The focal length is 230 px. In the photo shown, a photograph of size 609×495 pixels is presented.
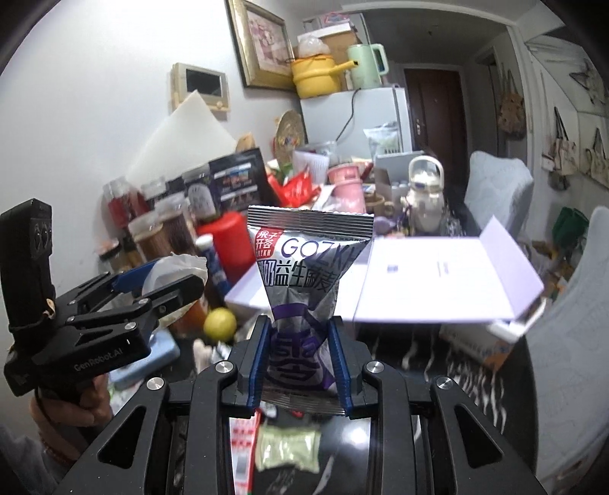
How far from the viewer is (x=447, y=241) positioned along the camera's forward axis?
38.0 cm

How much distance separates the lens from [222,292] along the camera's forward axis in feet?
1.467

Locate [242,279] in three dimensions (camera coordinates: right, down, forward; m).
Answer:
(-0.108, 0.037, 0.431)

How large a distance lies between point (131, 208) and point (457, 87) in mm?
4147

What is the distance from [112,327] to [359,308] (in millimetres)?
282

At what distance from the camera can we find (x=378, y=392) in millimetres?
66

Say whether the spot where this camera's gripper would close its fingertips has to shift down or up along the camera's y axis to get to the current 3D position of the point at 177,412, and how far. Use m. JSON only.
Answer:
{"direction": "down", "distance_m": 0.017}

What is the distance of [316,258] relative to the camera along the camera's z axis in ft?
0.362

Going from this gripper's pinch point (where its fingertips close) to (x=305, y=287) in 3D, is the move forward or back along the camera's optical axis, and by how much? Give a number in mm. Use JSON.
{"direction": "back", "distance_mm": 18}

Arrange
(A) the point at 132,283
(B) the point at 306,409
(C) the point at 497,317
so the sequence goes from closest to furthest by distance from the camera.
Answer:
1. (B) the point at 306,409
2. (A) the point at 132,283
3. (C) the point at 497,317

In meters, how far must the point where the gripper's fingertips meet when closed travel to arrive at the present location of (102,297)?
0.173

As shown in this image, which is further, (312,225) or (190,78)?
(190,78)

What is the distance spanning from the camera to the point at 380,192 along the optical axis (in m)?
0.644

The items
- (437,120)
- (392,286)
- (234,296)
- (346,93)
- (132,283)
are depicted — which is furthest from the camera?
(437,120)

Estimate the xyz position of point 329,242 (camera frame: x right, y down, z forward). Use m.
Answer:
(0.014, -0.008, 0.113)

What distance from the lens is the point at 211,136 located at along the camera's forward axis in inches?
23.62

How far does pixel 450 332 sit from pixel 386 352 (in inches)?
3.98

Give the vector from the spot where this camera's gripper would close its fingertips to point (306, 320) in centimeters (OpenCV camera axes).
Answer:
(0.2, -0.8, -2.1)

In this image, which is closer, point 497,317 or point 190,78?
point 497,317

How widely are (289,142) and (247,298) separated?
60.0 cm

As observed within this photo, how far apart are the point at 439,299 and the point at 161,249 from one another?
16.85 inches

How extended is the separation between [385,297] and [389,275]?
53 mm

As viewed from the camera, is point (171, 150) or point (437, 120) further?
point (437, 120)

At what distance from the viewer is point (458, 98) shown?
90.85 inches

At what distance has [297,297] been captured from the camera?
110 millimetres

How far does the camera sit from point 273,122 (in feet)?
3.073

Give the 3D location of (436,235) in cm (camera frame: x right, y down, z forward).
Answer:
(27.8, -4.9, 41.9)
